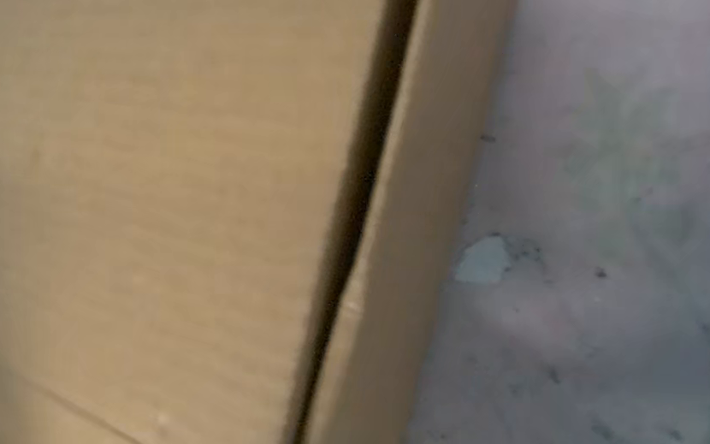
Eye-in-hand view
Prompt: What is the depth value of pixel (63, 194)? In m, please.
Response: 0.110 m.

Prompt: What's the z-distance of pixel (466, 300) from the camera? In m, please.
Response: 0.137 m.

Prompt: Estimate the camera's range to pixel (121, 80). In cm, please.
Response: 10.7 cm.

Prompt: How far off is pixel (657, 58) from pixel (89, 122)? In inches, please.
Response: 4.3 in.

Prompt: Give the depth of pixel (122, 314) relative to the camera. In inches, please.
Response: 3.9 in.

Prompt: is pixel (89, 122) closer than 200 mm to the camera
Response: Yes.

